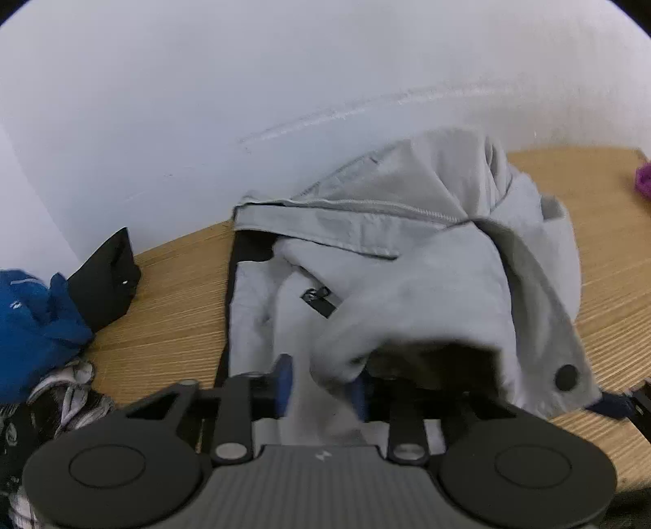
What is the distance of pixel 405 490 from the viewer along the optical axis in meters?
0.046

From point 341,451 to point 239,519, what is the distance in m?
0.027

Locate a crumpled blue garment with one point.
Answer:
[29,322]

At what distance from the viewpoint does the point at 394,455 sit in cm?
5.7

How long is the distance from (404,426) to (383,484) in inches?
0.91

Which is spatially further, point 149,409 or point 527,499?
point 149,409

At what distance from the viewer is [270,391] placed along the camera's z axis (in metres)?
0.094

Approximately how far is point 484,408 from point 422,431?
0.028 metres

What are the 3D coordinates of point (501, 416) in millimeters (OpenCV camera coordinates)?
(52, 39, 72)

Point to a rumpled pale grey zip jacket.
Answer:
[407,261]

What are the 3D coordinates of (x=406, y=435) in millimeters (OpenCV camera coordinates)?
(20, 36, 65)

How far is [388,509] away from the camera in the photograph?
0.041 meters

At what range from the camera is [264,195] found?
585mm

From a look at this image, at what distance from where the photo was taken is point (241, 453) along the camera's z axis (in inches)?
2.26

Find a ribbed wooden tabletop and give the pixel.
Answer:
[610,261]

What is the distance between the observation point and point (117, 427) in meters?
0.057

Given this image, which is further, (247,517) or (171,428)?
(171,428)

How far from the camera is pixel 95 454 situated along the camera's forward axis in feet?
0.149
